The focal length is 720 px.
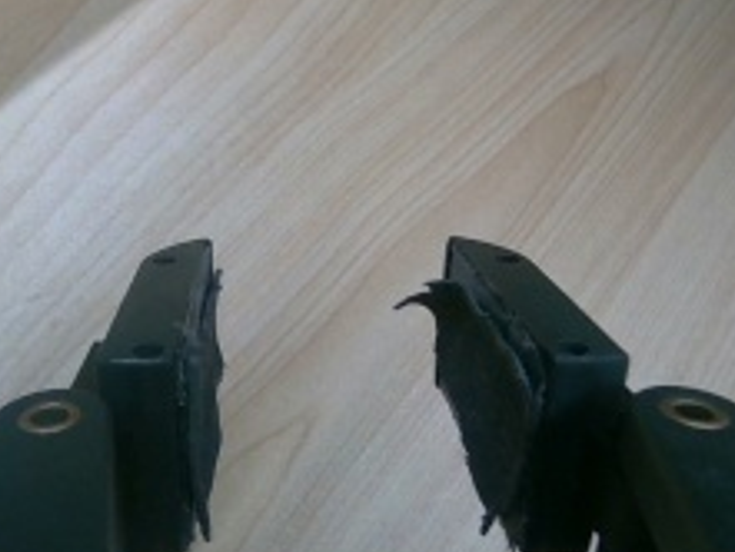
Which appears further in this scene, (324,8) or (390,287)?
(324,8)

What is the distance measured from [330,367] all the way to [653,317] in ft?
0.30

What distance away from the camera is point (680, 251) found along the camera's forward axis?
0.701ft

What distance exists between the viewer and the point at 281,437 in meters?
0.16

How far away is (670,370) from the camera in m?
0.20

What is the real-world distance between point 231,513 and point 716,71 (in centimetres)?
20.5

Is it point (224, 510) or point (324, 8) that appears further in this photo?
point (324, 8)

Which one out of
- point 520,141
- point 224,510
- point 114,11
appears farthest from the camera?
point 520,141

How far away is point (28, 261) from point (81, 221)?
0.02m

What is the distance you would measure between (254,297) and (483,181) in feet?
0.24

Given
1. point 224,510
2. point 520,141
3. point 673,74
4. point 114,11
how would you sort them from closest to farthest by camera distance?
point 224,510
point 114,11
point 520,141
point 673,74

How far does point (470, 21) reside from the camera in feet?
0.74

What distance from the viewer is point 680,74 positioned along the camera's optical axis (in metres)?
0.24

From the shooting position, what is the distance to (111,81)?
18.4cm

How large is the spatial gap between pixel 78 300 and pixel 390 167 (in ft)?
0.29

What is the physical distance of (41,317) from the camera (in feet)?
0.51

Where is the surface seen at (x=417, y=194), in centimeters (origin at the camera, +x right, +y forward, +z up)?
(1.3, 19.7, 2.1)

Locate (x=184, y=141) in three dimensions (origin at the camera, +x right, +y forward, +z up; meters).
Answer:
(-0.047, 0.183, 0.035)

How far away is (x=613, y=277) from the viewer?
203 mm

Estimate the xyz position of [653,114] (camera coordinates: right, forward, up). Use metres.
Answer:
(0.085, 0.232, 0.048)

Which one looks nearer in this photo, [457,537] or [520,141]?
[457,537]

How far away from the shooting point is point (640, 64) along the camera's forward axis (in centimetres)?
23.9

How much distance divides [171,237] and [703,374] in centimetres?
14.2
